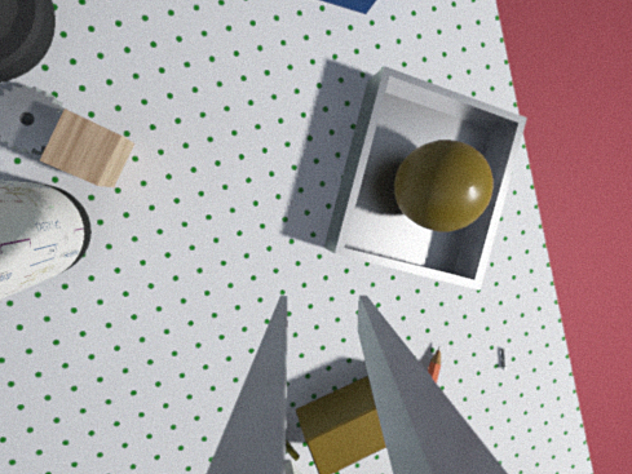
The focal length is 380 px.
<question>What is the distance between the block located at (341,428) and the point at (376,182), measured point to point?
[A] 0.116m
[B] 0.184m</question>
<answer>B</answer>
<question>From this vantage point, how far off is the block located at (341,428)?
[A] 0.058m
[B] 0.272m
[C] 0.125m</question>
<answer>B</answer>
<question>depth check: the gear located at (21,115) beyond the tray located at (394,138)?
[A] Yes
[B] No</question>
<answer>B</answer>
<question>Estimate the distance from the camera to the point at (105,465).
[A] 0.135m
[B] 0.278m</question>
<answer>B</answer>
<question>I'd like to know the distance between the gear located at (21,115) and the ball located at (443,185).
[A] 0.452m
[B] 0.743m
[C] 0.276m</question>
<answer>C</answer>
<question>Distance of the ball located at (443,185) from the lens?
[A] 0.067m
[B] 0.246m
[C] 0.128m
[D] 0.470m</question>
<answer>B</answer>
